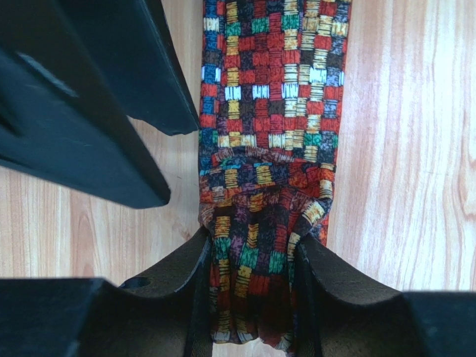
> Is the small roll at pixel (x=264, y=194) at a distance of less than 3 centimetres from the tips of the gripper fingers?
Yes.
